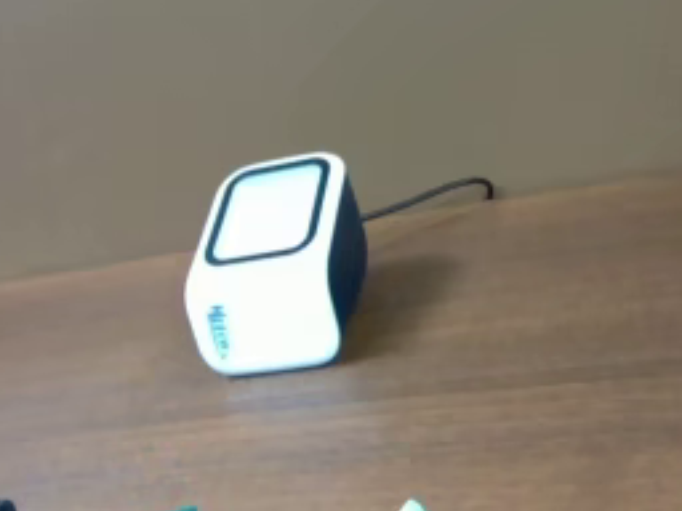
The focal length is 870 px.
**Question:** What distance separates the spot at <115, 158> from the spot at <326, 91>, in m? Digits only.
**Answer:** 0.19

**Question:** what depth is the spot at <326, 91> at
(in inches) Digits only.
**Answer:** 25

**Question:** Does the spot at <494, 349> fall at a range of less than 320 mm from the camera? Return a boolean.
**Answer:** False

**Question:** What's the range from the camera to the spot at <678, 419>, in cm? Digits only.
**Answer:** 37

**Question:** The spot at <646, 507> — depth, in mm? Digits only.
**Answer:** 333

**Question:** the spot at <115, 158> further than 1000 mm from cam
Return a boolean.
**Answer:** False

